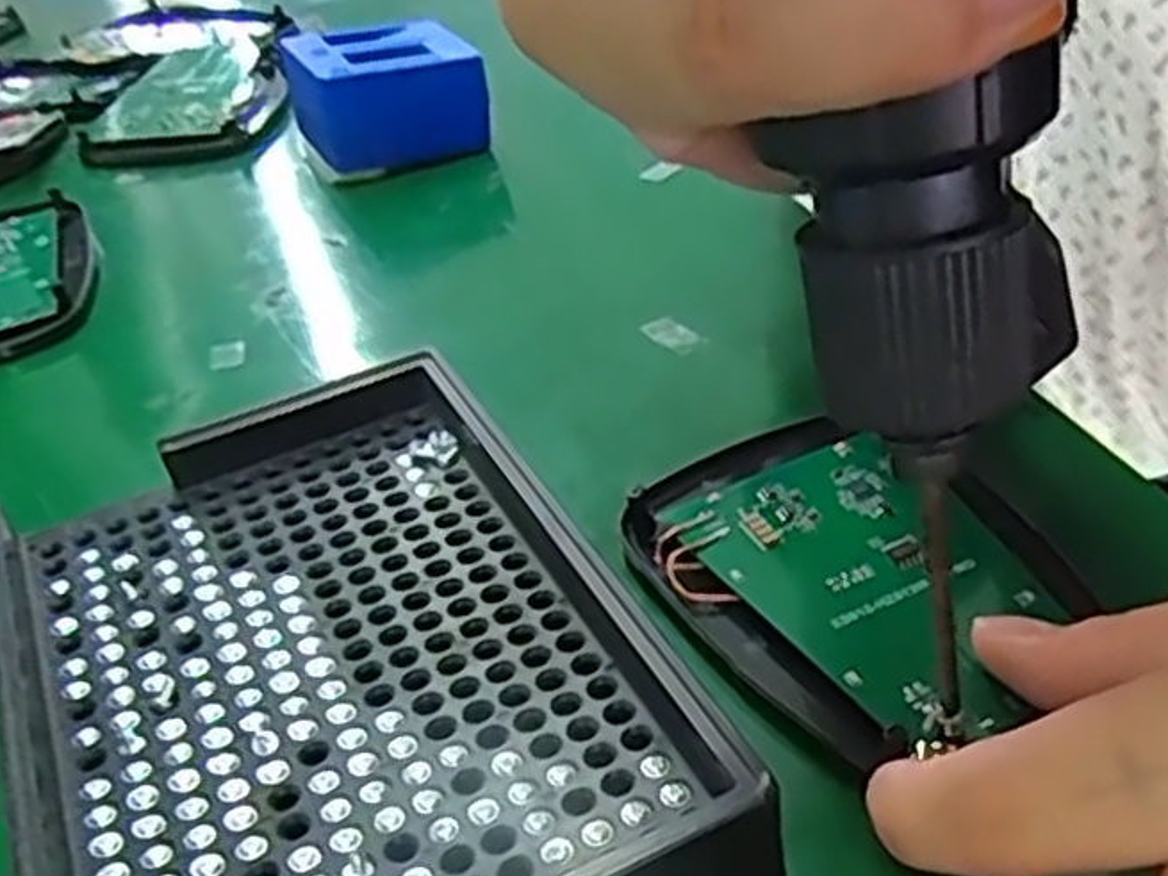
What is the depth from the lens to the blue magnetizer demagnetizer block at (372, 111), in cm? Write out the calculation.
Edges: (288, 98), (490, 98)
Physical size across the view ≈ 6.5 cm
Size in pixels = 490 − 288 = 202 px
Focal length ≈ 1180 px
Distance = focal length × physical size ÷ size in pixels = 1180 × 6.5 ÷ 202 = 38.0 cm
